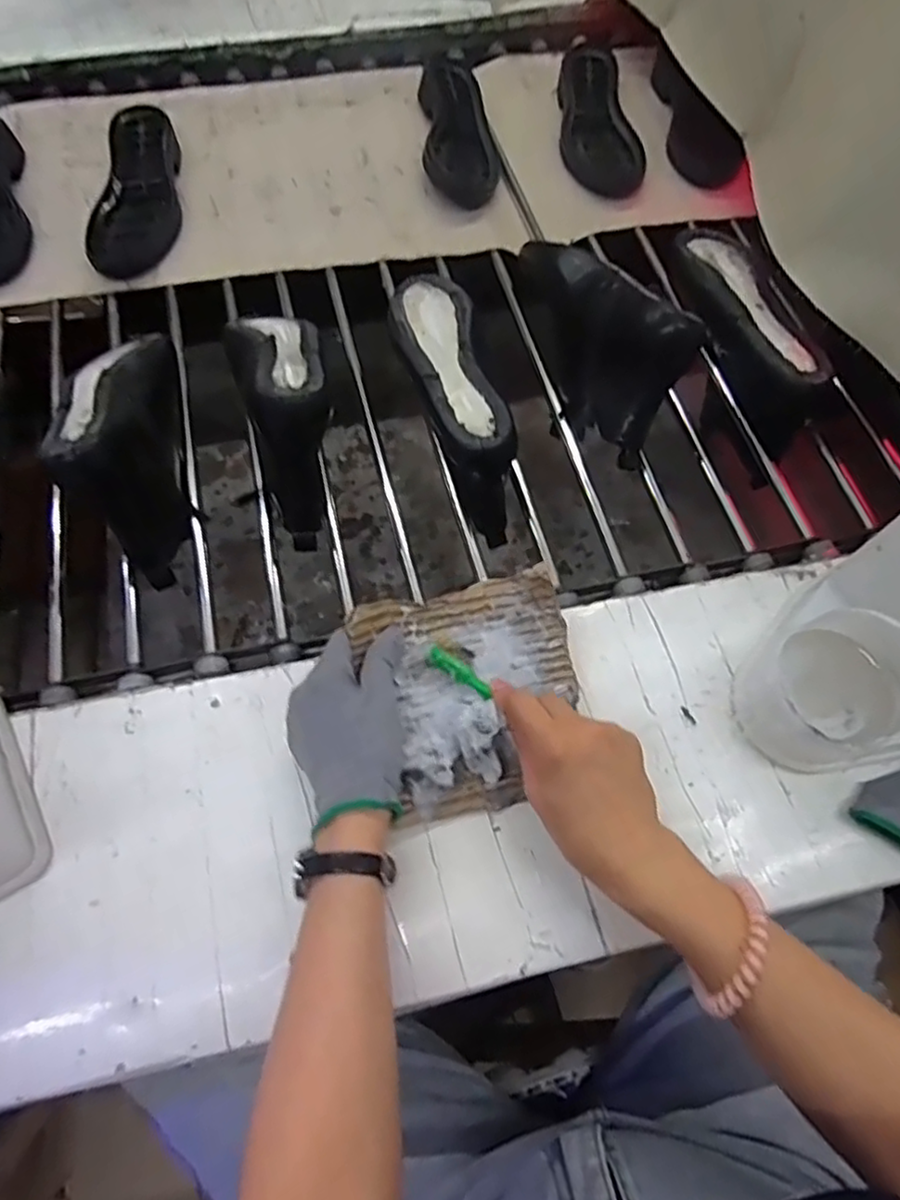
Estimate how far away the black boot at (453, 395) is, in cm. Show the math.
Edge pixels: (411, 278), (507, 542)
Actual size ≈ 26.3 cm
Size in pixels = √((507 - 411)² + (542 - 278)²) = 281 px
Focal length ≈ 660 px
Depth = focal length · actual size / size in pixels = 660 · 26.3 / 281 = 61.8 cm
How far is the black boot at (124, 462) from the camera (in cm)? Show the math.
Edge pixels: (134, 339), (158, 589)
Actual size ≈ 20.9 cm
Size in pixels = √((158 - 134)² + (589 - 339)²) = 251 px
Depth = focal length · actual size / size in pixels = 660 · 20.9 / 251 = 55.0 cm
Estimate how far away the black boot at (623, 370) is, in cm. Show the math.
Edge pixels: (518, 254), (691, 366)
Actual size ≈ 19.0 cm
Size in pixels = √((691 - 518)² + (366 - 254)²) = 206 px
Depth = focal length · actual size / size in pixels = 660 · 19.0 / 206 = 60.9 cm
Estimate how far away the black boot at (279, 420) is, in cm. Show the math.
Edge pixels: (267, 318), (313, 551)
Actual size ≈ 20.3 cm
Size in pixels = √((313 - 267)² + (551 - 318)²) = 237 px
Depth = focal length · actual size / size in pixels = 660 · 20.3 / 237 = 56.5 cm
